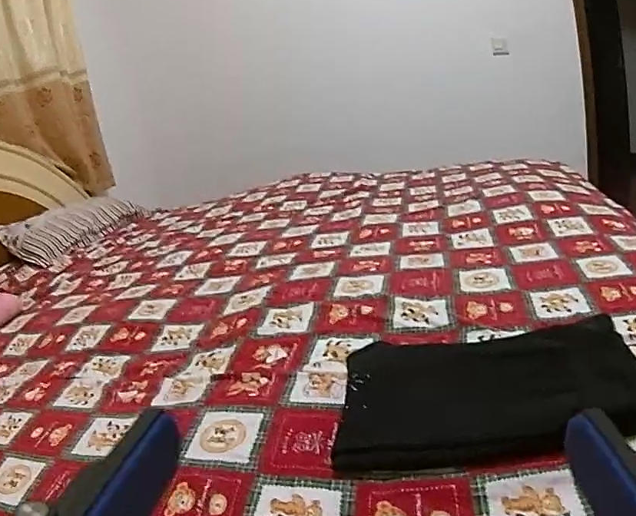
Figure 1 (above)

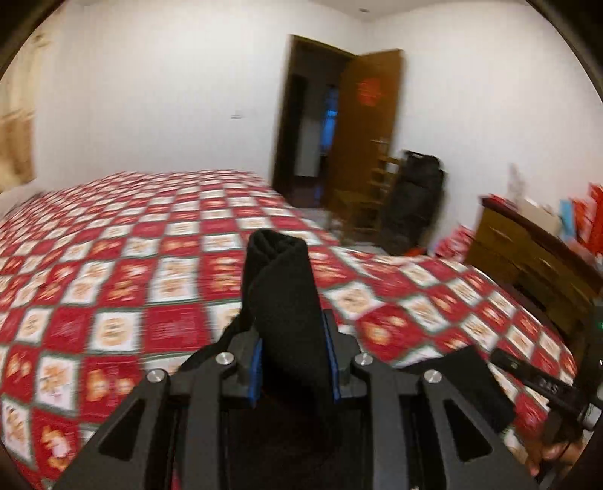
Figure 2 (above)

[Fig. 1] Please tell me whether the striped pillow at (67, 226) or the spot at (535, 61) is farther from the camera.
the spot at (535, 61)
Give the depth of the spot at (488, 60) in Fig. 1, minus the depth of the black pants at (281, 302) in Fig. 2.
2.23 meters
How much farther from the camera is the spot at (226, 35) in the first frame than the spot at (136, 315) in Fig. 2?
2.20 meters
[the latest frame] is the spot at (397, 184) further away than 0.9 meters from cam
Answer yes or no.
yes
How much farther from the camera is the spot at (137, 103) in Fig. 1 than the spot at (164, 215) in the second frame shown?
2.04 meters
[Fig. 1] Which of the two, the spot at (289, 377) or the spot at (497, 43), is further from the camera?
the spot at (497, 43)
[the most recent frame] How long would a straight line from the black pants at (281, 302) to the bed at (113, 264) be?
0.44 meters
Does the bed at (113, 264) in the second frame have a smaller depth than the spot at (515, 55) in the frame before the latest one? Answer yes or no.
yes
